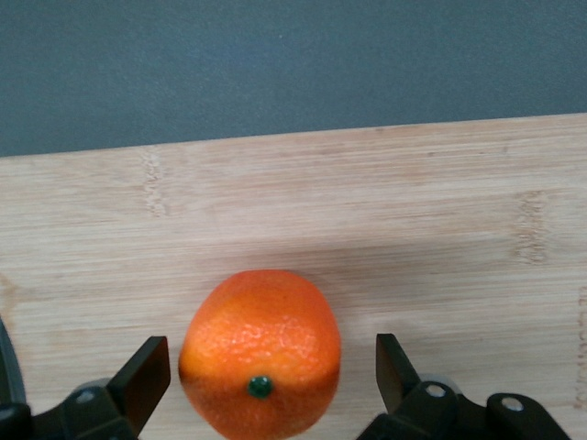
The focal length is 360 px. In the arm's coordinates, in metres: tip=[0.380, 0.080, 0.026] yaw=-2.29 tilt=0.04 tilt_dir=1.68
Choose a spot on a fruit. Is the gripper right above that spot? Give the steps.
Fruit: pixel (260, 357)
Going straight down, the gripper lands at: (273, 358)
Offset right in the picture ≈ -0.001 m
Offset up in the picture ≈ 0.019 m
Picture right, in the arm's axes = (cos(yaw), sin(yaw)) = (cos(-2.29), sin(-2.29)) = (-0.659, -0.752)
Picture up, in the arm's axes = (-sin(yaw), cos(yaw)) = (0.752, -0.659)
Move = offset right × picture right + offset up × picture up = -0.001 × (-0.659, -0.752) + 0.019 × (0.752, -0.659) = (0.015, -0.012) m
Target = tip + move = (0.380, 0.080) + (0.015, -0.012) = (0.395, 0.068) m
Distance to move = √(0.015² + (-0.012)²) = 0.019 m
Lined up (within 0.02 m)? 0.019 < 0.02, so yes
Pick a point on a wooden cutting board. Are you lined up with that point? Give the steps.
Wooden cutting board: pixel (438, 234)
Going straight down, the gripper lands at: (273, 358)
Offset right in the picture ≈ 0.082 m
Offset up in the picture ≈ 0.054 m
Picture right, in the arm's axes = (cos(yaw), sin(yaw)) = (cos(-2.29), sin(-2.29)) = (-0.659, -0.752)
Picture up, in the arm's axes = (-sin(yaw), cos(yaw)) = (0.752, -0.659)
Move = offset right × picture right + offset up × picture up = 0.082 × (-0.659, -0.752) + 0.054 × (0.752, -0.659) = (-0.013, -0.097) m
Target = tip + move = (0.380, 0.080) + (-0.013, -0.097) = (0.367, -0.017) m
Distance to move = √((-0.013)² + (-0.097)²) = 0.098 m
Lined up (within 0.02 m)? 0.098 ≥ 0.02, so no
